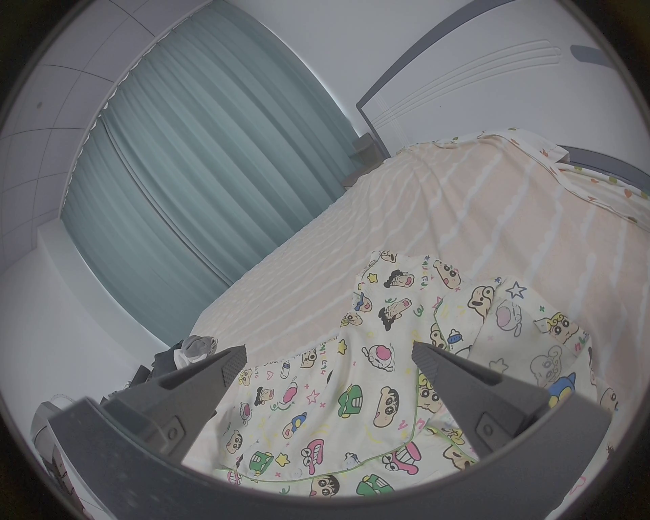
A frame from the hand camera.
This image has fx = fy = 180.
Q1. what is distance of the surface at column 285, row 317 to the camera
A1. The range from the camera to the surface at column 285, row 317 is 48 centimeters.

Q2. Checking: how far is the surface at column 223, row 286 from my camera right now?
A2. Looking through the camera, the surface at column 223, row 286 is about 158 centimeters away.

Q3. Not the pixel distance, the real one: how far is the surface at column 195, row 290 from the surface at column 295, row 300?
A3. The actual distance between the surface at column 195, row 290 and the surface at column 295, row 300 is close to 162 centimeters.

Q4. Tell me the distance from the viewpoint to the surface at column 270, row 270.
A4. The surface at column 270, row 270 has a depth from the camera of 92 centimeters.

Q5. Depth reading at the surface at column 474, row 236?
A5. The surface at column 474, row 236 has a depth from the camera of 24 centimeters.

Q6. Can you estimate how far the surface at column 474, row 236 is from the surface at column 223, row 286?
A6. The distance of the surface at column 223, row 286 from the surface at column 474, row 236 is about 185 centimeters.

